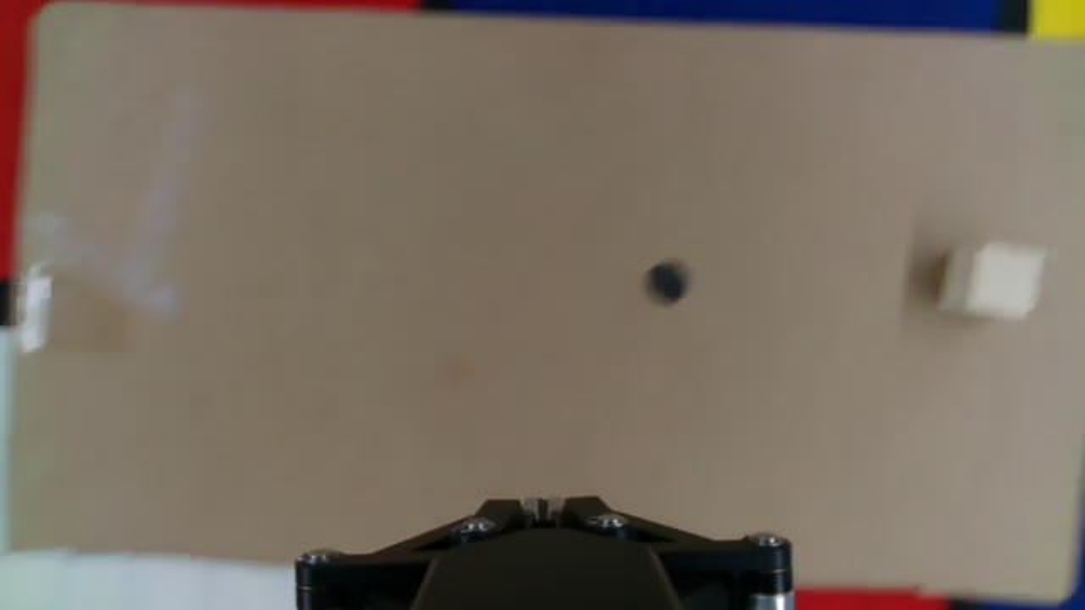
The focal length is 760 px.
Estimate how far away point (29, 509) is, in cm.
40.3
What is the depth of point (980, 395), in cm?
40.7
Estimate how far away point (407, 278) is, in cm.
40.4
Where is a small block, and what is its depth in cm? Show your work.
Pixel: (992, 270)
Edge pixels: (987, 318), (997, 242)
Apparent size = √((997 - 987)² + (318 - 242)²) = 77 px
Real size ≈ 3.9 cm
Distance = focal length × real size / apparent size = 760 × 3.9 / 77 = 38.5 cm
